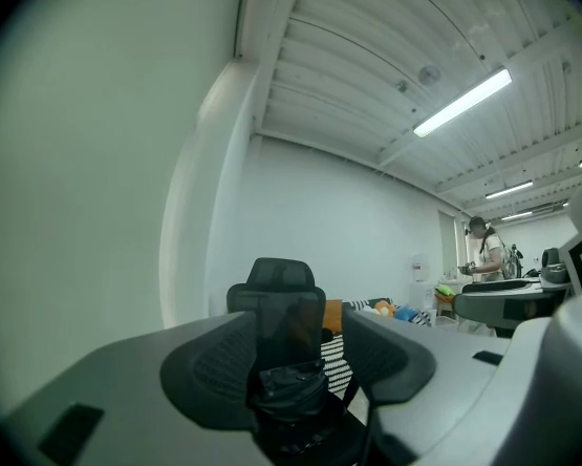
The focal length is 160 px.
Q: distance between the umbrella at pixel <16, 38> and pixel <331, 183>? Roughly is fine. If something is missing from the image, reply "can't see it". can't see it
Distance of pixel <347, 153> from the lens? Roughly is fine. ~2.2 m
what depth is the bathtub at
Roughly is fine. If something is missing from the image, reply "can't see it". can't see it
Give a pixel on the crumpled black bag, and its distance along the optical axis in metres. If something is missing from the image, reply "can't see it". <286, 383>, 0.5 m
